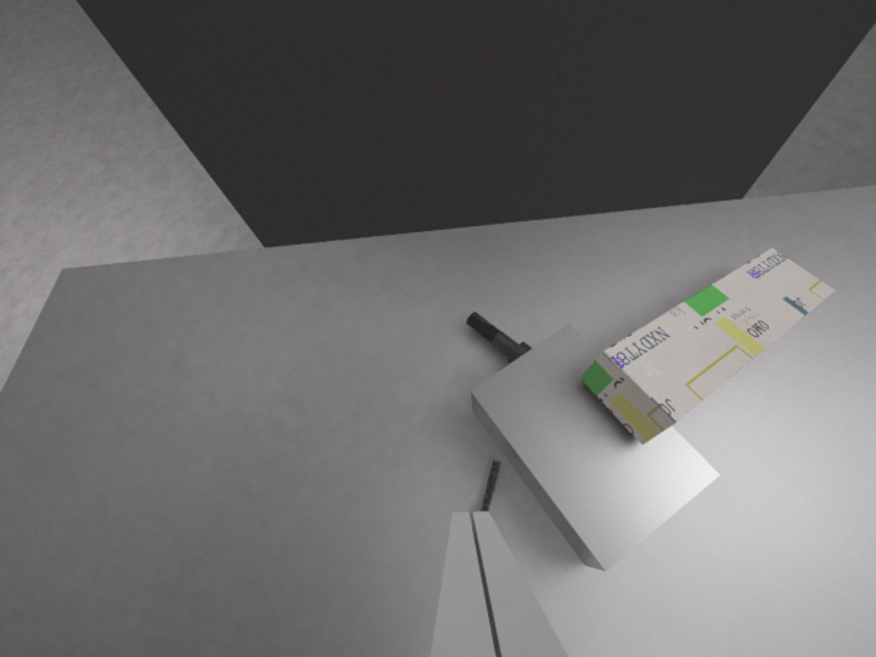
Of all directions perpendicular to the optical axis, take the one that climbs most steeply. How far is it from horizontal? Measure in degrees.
28°

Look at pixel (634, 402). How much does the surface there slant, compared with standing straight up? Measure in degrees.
17°

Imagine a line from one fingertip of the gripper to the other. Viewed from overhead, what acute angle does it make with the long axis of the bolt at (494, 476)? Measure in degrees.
71°

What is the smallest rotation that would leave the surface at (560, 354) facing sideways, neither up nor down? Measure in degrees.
90°

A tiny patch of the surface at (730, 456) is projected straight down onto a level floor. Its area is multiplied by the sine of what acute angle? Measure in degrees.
90°

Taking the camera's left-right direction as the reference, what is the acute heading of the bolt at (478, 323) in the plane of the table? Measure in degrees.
44°

